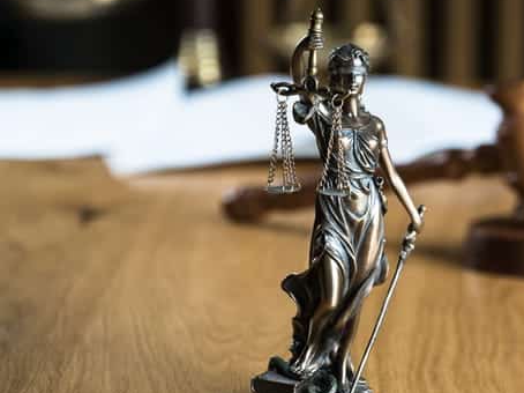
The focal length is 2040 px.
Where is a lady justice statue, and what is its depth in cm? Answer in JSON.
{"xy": [331, 242], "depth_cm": 83.5}
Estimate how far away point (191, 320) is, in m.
1.025
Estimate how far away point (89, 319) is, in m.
1.020
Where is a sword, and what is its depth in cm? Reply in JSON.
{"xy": [382, 310], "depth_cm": 84.9}
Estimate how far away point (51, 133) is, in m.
1.552
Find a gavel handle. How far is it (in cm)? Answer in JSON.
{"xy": [410, 173], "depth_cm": 124.7}
